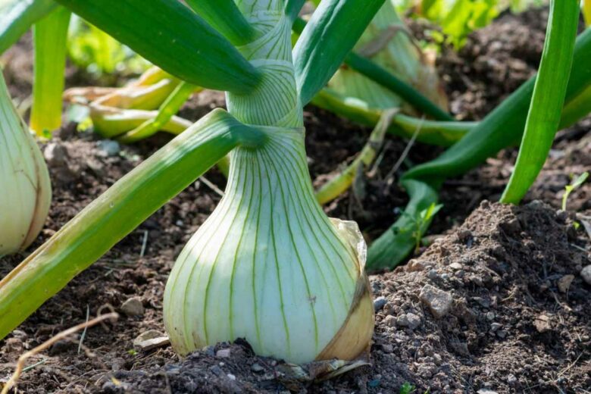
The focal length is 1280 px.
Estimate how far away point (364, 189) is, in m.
0.794
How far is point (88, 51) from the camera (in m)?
1.062
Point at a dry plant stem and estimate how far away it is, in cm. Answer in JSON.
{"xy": [358, 161], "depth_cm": 79.3}
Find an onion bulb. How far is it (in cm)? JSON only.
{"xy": [273, 266], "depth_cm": 57.0}
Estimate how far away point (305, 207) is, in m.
0.586
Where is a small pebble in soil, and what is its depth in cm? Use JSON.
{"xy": [154, 343], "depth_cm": 62.2}
